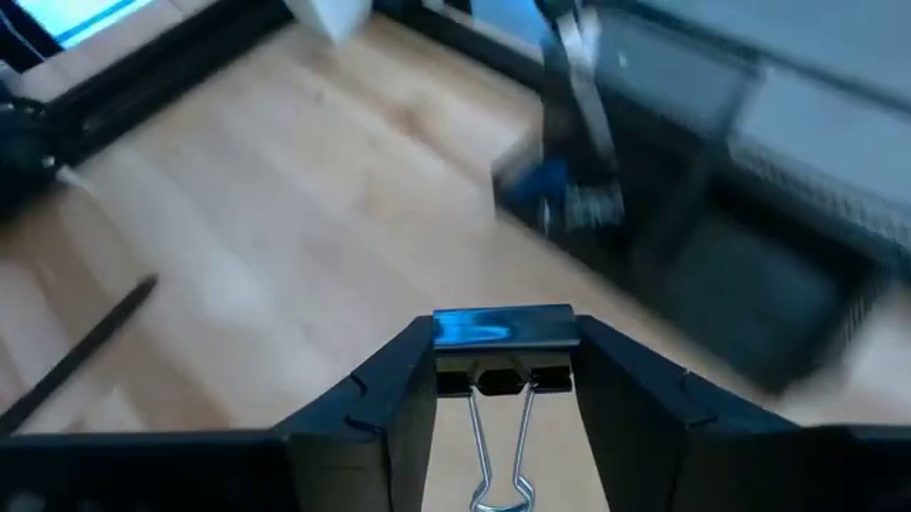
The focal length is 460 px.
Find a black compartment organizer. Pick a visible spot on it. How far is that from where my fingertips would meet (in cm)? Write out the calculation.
Where the fingertips would meet: pixel (508, 334), depth ≈ 10.9 cm
Black compartment organizer: pixel (726, 253), depth ≈ 28.7 cm
Ahead = object depth − fingertip depth = 28.7 − 10.9 = 17.8 cm
Right of the fingertips ≈ 15.4 cm
Down from the fingertips ≈ -2.0 cm
Distance = √(ahead² + right² + down²) = √(17.8² + 15.4² + (-2.0)²) = 23.6 cm
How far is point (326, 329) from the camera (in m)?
0.299
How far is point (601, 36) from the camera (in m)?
0.260
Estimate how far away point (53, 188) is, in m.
0.391
